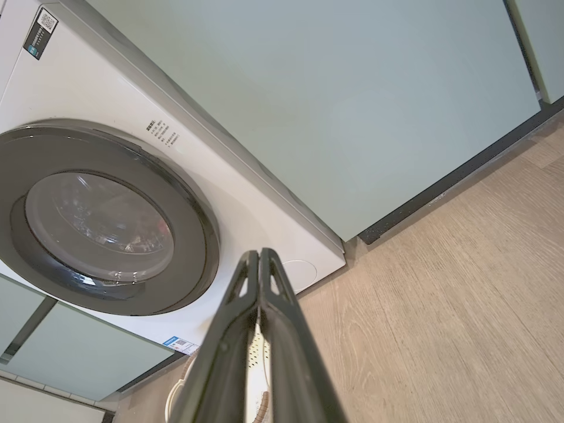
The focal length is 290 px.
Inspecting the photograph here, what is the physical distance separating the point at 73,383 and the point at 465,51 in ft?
4.685

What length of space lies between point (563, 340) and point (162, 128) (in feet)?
2.110

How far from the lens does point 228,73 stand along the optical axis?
0.422 meters

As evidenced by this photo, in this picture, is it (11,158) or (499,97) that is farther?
(499,97)

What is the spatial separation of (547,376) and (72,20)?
786 mm

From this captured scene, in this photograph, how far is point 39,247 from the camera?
570 millimetres

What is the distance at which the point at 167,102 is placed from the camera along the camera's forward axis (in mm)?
430

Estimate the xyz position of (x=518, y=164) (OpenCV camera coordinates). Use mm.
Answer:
(464, -92, 592)

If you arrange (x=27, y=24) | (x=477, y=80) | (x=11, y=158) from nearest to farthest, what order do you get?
(x=27, y=24)
(x=11, y=158)
(x=477, y=80)

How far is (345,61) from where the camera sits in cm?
43.5

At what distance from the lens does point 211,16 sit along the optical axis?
1.238 ft

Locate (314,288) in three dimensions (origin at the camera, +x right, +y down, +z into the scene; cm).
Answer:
(8.2, 19.7, 75.3)

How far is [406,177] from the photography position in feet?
1.874

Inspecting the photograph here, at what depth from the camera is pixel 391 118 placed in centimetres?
49.8

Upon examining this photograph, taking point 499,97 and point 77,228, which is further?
point 77,228

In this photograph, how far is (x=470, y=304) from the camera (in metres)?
0.496

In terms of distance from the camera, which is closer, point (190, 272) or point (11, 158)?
point (11, 158)

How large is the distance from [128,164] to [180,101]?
13.1 centimetres

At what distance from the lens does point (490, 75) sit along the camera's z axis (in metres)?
0.477

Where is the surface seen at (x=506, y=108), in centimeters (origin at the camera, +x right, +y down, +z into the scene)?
(38.6, -17.7, 51.5)

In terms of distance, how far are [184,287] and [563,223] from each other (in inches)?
27.42

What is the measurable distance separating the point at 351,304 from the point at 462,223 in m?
0.277

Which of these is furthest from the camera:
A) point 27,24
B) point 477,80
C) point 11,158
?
point 477,80
